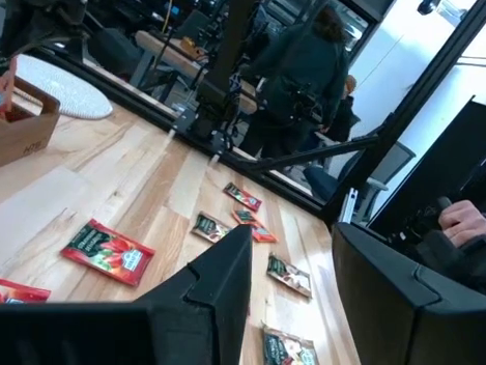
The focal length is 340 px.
### The red sachet seen at (102, 249) would linger in the frame longest under a pan in which direction, left or right?
[A] right
[B] left
B

### Should someone behind the camera, looking the same way, grab the red sachet seen at (102, 249) with their right or left hand to avoid reaching across their body?
[A] left
[B] right
A

